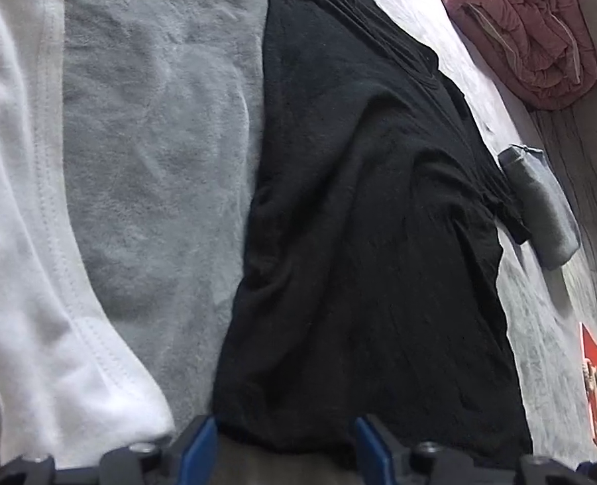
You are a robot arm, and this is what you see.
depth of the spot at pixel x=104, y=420 Roughly 13.1 centimetres.
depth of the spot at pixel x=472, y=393 Roughly 35.4 centimetres.
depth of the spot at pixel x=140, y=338 Roughly 17.2 centimetres.
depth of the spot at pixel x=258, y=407 Roughly 18.6 centimetres.
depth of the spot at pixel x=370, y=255 Roughly 30.9 centimetres.
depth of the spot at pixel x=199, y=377 Roughly 18.0 centimetres.
